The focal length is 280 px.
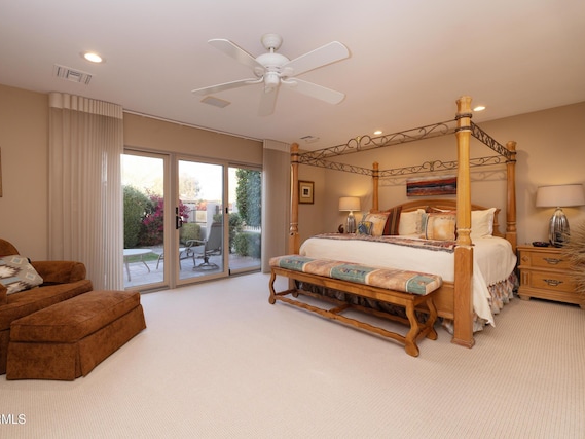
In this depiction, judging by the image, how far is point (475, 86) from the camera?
9.79 ft

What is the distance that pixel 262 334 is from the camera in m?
2.59

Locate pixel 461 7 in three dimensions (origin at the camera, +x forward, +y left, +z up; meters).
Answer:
(1.83, -1.06, 1.33)

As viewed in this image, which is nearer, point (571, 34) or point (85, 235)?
point (571, 34)

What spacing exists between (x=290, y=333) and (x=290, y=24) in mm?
2499

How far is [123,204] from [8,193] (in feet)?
3.63

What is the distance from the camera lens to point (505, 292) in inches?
131

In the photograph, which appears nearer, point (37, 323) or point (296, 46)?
point (37, 323)

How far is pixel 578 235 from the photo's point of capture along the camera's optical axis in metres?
3.25

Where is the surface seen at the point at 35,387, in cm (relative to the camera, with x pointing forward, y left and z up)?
(175, 166, -108)

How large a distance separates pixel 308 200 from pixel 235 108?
2935 mm

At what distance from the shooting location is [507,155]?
3793mm

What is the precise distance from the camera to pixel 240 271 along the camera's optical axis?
5.01 meters

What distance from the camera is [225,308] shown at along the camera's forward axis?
325 centimetres

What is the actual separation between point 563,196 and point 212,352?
4.12 metres

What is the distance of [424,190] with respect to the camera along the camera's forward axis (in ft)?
15.5

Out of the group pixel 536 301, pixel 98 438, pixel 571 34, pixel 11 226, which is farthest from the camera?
pixel 536 301

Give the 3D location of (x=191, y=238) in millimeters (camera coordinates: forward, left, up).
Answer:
(4365, 1587, -291)

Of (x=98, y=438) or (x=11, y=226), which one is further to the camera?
(x=11, y=226)

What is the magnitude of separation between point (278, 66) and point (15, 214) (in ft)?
10.3

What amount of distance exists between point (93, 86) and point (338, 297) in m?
3.56

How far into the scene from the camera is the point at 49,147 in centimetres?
301

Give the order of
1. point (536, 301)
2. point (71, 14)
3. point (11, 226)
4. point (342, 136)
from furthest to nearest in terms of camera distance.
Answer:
point (342, 136), point (536, 301), point (11, 226), point (71, 14)
